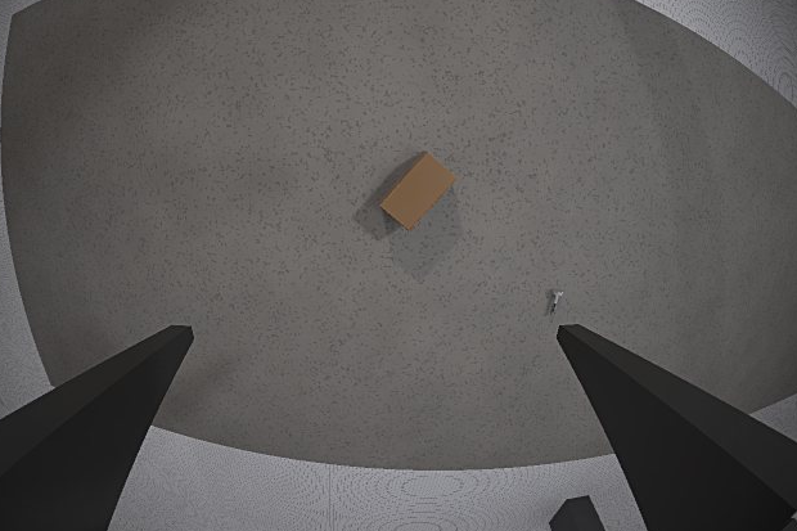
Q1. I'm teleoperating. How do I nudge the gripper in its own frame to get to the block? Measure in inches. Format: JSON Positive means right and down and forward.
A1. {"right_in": 1.2, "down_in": -0.6, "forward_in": 6.4}

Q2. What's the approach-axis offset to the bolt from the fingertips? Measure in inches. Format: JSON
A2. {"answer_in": 6.9}

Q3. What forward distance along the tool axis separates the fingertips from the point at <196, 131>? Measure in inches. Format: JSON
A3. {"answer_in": 7.7}

